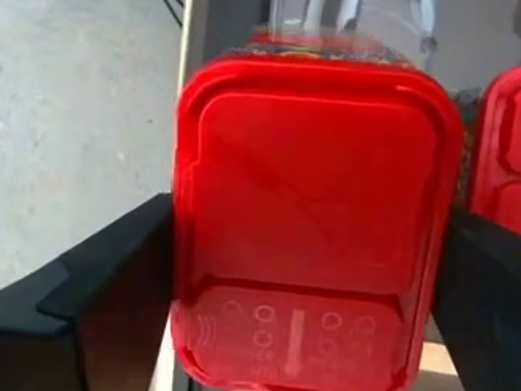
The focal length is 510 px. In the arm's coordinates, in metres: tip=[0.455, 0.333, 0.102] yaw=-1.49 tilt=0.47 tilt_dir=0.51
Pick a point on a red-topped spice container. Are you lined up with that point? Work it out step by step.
Red-topped spice container: at (302, 224)
Going straight down, the gripper lands at: (297, 223)
Error right in the image ~ 0.004 m
Error up in the image ~ 0.002 m
Image right, in the arm's axes = (cos(yaw), sin(yaw)) = (cos(-1.49), sin(-1.49)) = (0.081, -0.997)
Image up, in the arm's axes = (-sin(yaw), cos(yaw)) = (0.997, 0.081)
Move = error right * image right + error up * image up = 0.004 * (0.081, -0.997) + 0.002 * (0.997, 0.081) = (0.002, -0.004) m
Goal = tip + move = (0.455, 0.333) + (0.002, -0.004) = (0.457, 0.329) m
Distance to move = sqrt(0.002**2 + (-0.004)**2) = 0.004 m
Lined up (within 0.02 m)? 0.004 < 0.02, so yes
